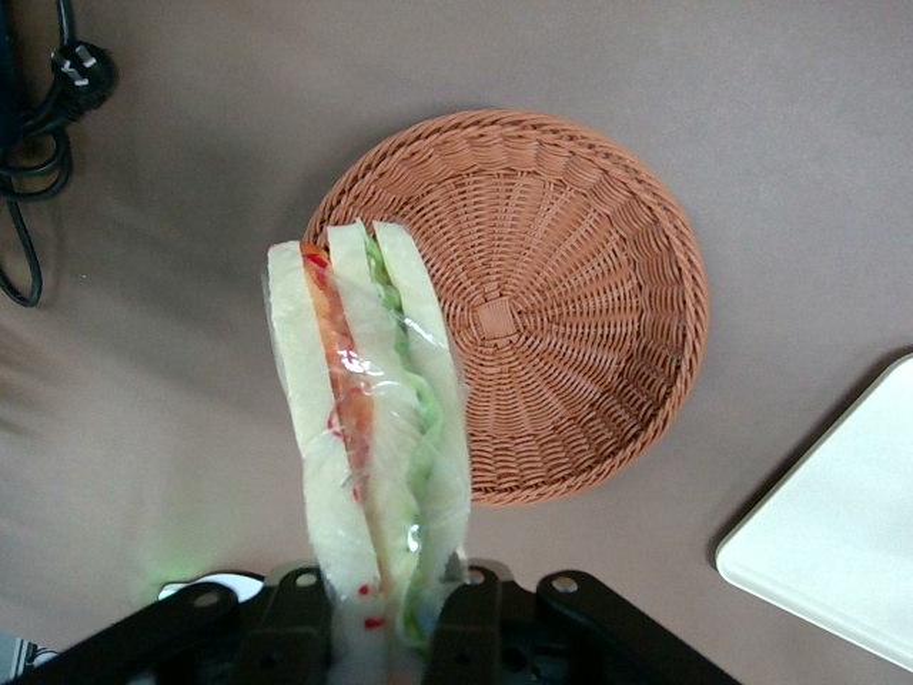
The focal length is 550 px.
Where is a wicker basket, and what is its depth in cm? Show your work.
Position in the image: (569, 300)
Edge pixels: (426, 121), (641, 453)
Size in pixels = sqrt((641 - 426)**2 + (453 - 121)**2) = 396 px
Real size ~ 27.9 cm
Distance from the camera = focal length * real size / size in pixels = 550 * 27.9 / 396 = 38.8 cm
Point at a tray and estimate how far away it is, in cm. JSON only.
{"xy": [842, 548], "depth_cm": 49.5}
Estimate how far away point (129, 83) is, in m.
0.404
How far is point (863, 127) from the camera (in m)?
0.365
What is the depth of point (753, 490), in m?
0.484
